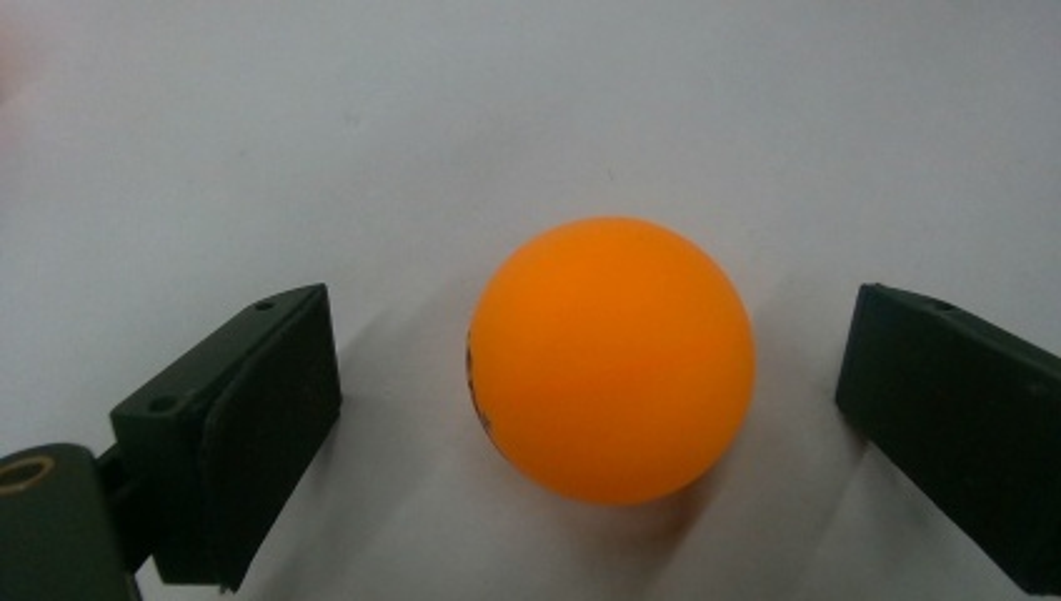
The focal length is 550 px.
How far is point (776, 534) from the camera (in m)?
0.09
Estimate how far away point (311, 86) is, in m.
0.13
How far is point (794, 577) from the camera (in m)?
0.09
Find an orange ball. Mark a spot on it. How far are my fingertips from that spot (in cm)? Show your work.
Where the fingertips would meet: at (579, 310), depth ~ 11.2 cm
Orange ball: at (614, 351), depth ~ 6.3 cm
Forward = object depth - fingertip depth = 6.3 - 11.2 = -4.9 cm
Right of the fingertips ~ 0.0 cm
Down from the fingertips ~ 0.4 cm
Total distance = sqrt(forward**2 + right**2 + down**2) = sqrt((-4.9)**2 + 0.0**2 + 0.4**2) = 4.9 cm
